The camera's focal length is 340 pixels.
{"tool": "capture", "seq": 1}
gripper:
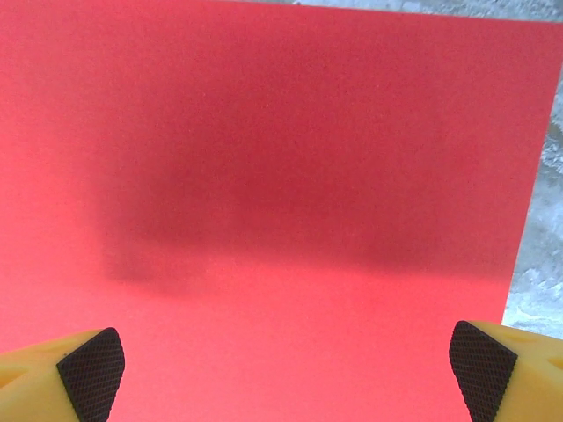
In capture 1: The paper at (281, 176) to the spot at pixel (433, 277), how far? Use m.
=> 0.064
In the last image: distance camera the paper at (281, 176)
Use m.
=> 0.110
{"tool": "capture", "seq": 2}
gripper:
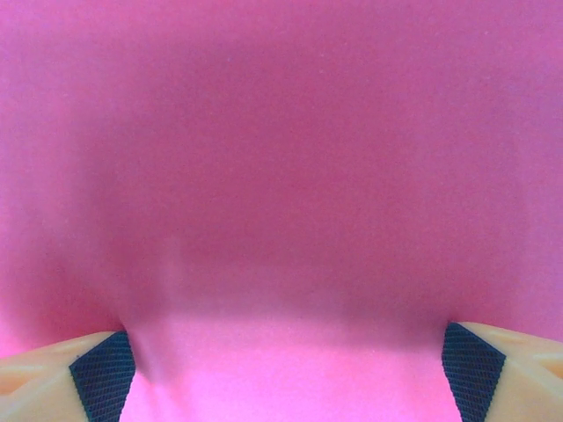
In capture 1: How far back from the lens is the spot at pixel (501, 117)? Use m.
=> 0.107
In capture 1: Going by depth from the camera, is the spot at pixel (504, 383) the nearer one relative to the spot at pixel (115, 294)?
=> yes
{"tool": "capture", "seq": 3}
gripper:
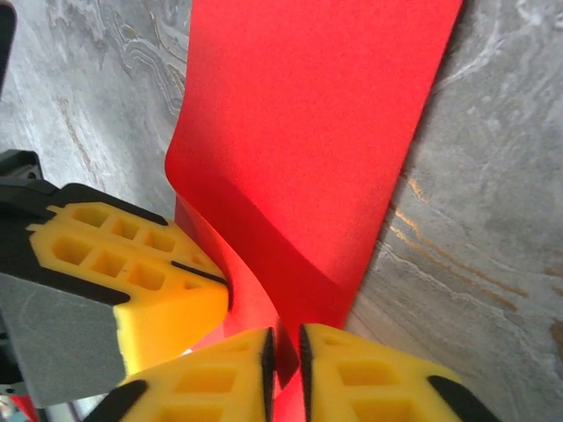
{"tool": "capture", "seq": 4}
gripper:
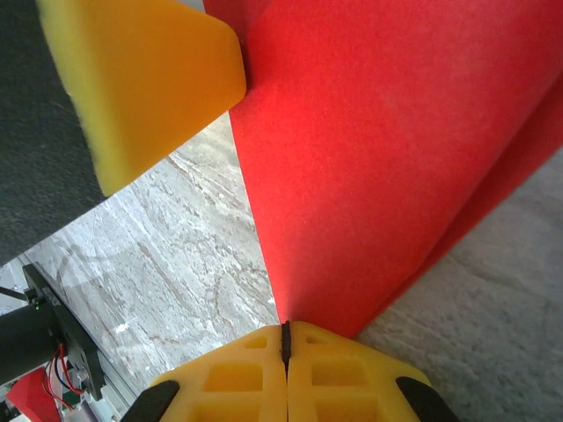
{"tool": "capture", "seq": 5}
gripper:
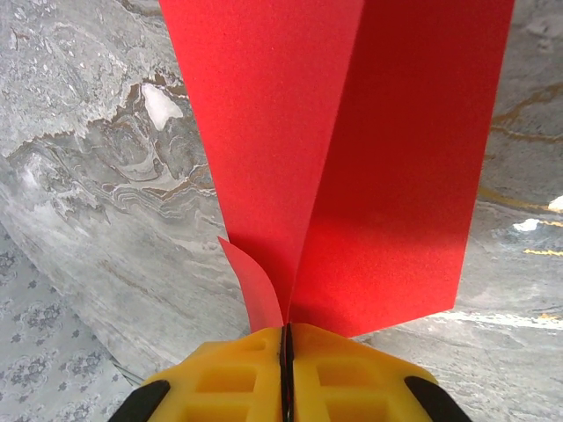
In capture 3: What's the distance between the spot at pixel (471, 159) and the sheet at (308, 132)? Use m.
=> 0.041
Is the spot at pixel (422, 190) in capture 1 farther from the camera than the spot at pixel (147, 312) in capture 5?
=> no
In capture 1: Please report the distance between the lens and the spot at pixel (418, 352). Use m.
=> 0.128
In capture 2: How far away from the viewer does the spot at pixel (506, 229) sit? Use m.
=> 0.081
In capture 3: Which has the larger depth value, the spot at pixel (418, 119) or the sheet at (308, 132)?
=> sheet at (308, 132)
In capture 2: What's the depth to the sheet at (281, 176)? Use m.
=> 0.076
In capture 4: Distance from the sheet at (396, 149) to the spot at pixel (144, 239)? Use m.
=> 0.122
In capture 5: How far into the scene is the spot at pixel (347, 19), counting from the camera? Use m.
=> 0.075
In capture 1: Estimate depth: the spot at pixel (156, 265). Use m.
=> 0.116
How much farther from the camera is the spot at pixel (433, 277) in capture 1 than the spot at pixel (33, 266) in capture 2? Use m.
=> 0.039
